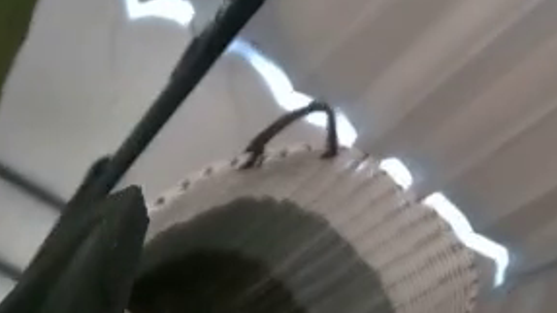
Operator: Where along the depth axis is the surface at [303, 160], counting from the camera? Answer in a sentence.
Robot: In this image, the depth of the surface at [303, 160] is roughly 0.794 m.
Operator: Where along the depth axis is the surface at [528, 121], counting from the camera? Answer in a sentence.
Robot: In this image, the depth of the surface at [528, 121] is roughly 1.385 m.
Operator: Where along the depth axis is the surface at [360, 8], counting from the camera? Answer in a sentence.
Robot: In this image, the depth of the surface at [360, 8] is roughly 1.355 m.
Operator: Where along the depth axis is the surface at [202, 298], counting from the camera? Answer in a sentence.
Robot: In this image, the depth of the surface at [202, 298] is roughly 1.054 m.
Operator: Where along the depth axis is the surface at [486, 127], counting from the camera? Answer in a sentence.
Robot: In this image, the depth of the surface at [486, 127] is roughly 1.430 m.
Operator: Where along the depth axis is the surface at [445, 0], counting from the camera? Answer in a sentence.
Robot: In this image, the depth of the surface at [445, 0] is roughly 1.291 m.
